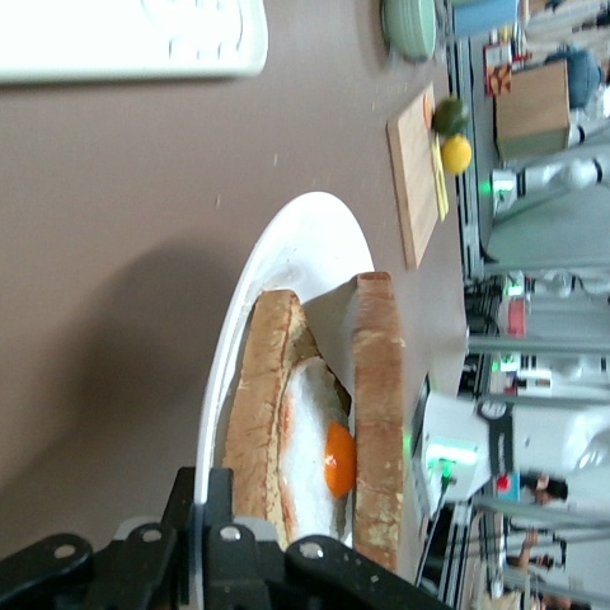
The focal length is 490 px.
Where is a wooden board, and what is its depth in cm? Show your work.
Pixel: (409, 134)
Edge pixels: (410, 104), (415, 268)
Apparent size = √((415 − 410)² + (268 − 104)²) = 164 px
Real size ≈ 26.3 cm
Depth = focal length × real size / apparent size = 490 × 26.3 / 164 = 78.6 cm
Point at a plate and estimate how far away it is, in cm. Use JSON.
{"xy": [310, 253], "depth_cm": 24.5}
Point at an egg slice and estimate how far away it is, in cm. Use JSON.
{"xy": [315, 451], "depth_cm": 20.7}
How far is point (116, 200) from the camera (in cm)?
24.4
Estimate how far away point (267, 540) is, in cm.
12.5
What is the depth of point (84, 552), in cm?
11.1
